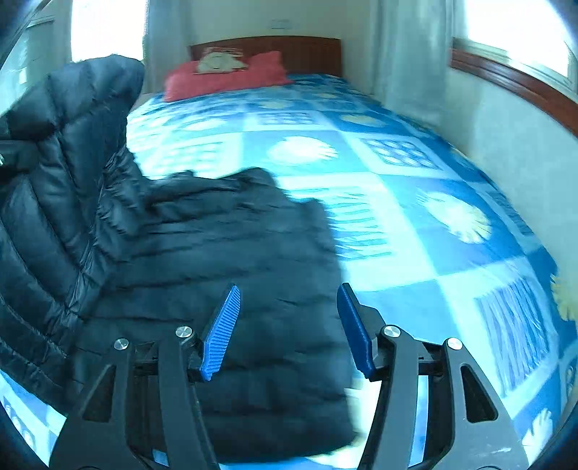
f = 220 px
* **sensor-to-bed near [415, 202] distance:** 322 mm
* **direct distance point [310, 88]–the red pillow near [231, 73]:** 507 mm
* **point [215, 97] depth value:** 959 mm
* **shallower of the dark wooden headboard near [307, 54] and the red pillow near [231, 73]:** the red pillow
